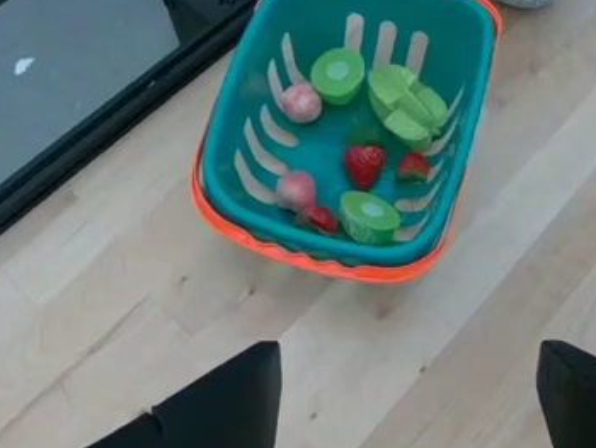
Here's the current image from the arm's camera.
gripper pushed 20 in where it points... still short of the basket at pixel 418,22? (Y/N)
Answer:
N.
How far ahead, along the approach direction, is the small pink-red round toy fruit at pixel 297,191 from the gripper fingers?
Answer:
30.6 cm.
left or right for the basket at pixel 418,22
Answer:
Right.
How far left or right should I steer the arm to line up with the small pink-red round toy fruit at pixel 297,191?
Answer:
6.0 cm to the left.
